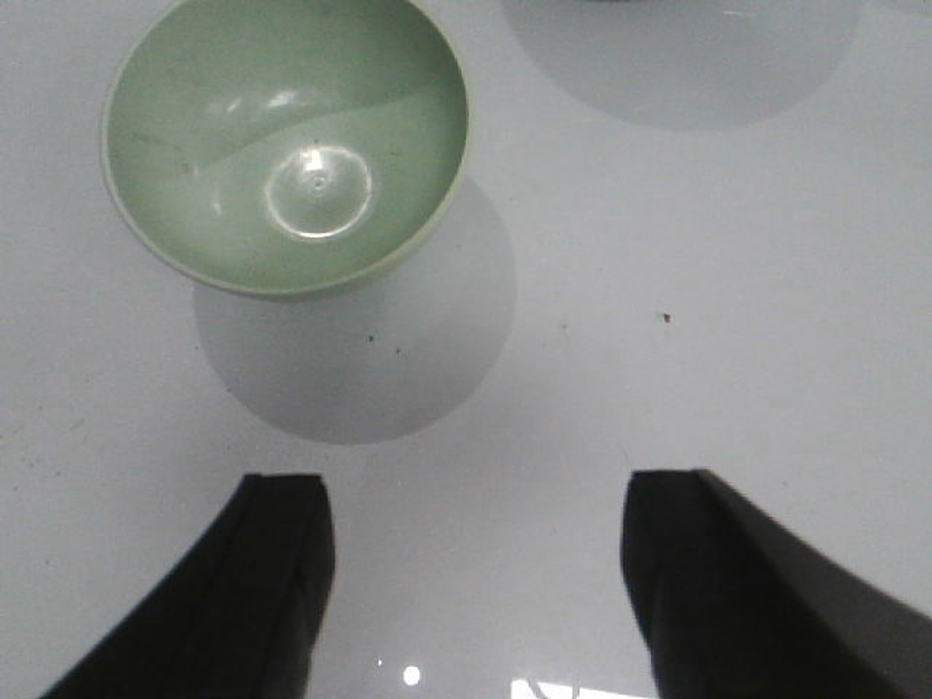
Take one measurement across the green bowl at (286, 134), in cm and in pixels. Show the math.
Physical span ≈ 13.2 cm
Edges: (104, 148), (465, 148)
Apparent span = 465 - 104 = 361 px
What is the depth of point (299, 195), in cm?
31.8
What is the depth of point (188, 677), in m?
0.072
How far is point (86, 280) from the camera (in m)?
0.306
